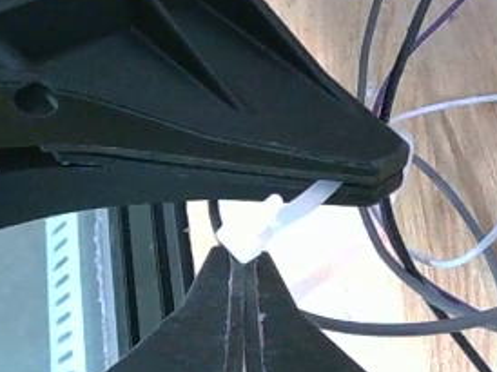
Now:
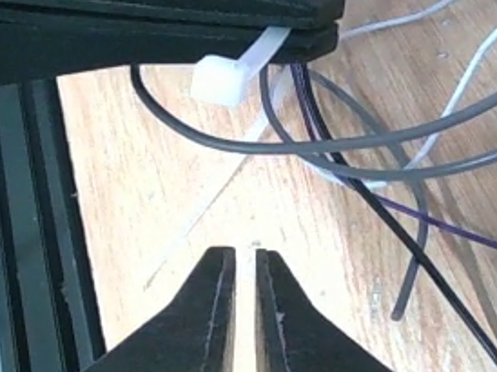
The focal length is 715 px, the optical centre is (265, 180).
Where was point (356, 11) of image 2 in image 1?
[459, 81]
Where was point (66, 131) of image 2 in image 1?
hidden
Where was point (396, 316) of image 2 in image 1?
out of view
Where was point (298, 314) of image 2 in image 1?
on the gripper
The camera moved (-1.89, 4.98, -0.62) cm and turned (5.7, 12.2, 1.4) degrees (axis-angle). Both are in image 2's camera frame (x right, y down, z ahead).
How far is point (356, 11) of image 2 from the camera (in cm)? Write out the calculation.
In image 1: (459, 81)
Lens distortion: small
With the camera's turn undone = (459, 81) rotated by (-5.7, -12.2, -1.4) degrees = (300, 152)
Shift in y = 152 - 11 = 141 px
Pixels from centre = 152 - 180 = -28 px
Depth = (focal length · move down - pixels from centre · move ahead) / shift = (715 · 4.98 - (-28) · (-0.62)) / 141 = (3560.7 - 17.36) / 141 = 3543.34 / 141 = 25.1 cm
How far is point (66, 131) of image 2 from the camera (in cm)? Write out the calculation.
In image 1: hidden, so can't triangulate
Estimated depth ≈ 33.9 cm
